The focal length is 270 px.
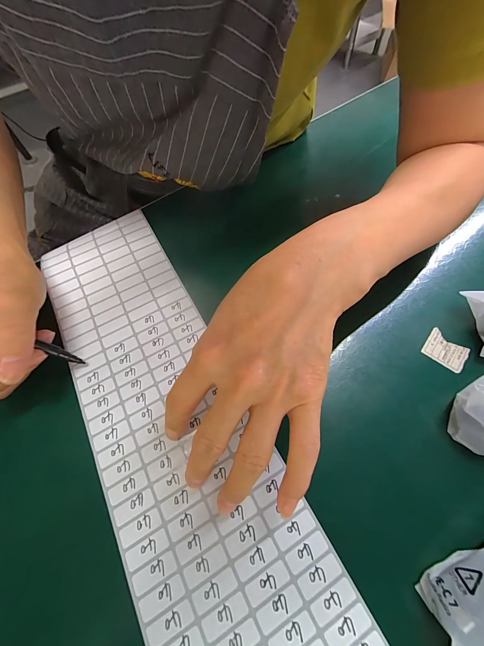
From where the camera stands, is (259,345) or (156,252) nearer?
(259,345)

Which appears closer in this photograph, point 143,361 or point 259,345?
point 259,345

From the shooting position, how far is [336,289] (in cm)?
13.9

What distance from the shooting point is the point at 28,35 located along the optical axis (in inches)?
5.83

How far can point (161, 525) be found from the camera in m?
0.166

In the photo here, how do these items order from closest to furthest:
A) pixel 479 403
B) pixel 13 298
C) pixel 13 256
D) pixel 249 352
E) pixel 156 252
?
pixel 249 352 → pixel 479 403 → pixel 13 298 → pixel 13 256 → pixel 156 252

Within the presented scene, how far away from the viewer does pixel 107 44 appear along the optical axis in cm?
14.7

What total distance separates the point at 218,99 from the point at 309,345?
16.7 cm

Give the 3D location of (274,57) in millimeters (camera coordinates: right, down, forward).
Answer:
(18, -149, 147)

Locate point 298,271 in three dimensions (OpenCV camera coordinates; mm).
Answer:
(29, -26, 137)

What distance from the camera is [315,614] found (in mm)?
143

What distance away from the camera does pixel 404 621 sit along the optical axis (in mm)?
153

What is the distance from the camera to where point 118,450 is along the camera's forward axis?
7.39 inches

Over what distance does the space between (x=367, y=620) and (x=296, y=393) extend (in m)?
0.122

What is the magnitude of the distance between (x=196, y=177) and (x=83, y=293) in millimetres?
147

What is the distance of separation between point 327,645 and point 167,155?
0.326 metres

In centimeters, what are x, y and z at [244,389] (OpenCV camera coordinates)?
(0.1, 3.3, 13.4)

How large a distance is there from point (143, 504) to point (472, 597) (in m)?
0.173

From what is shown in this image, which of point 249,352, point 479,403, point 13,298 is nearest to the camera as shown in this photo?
point 249,352

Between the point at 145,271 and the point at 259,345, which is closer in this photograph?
the point at 259,345

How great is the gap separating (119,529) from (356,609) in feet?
0.449

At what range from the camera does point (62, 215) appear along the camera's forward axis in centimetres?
40.3

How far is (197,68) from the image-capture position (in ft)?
0.549
